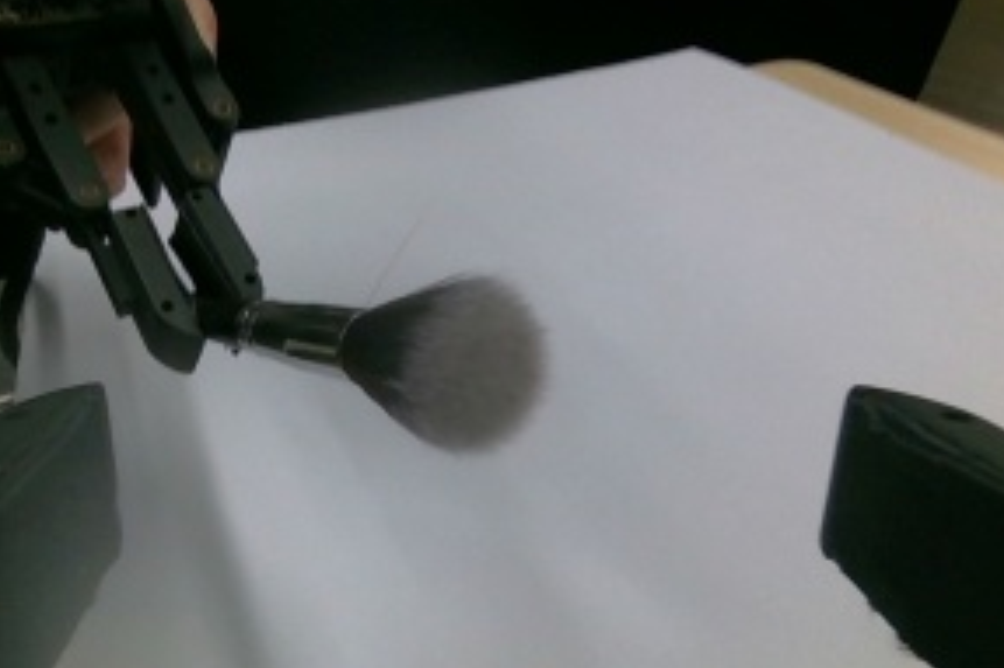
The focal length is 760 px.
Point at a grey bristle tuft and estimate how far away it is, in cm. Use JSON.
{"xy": [442, 351], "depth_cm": 10.3}
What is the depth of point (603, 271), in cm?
35.9
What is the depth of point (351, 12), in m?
0.806
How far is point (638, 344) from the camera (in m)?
0.315
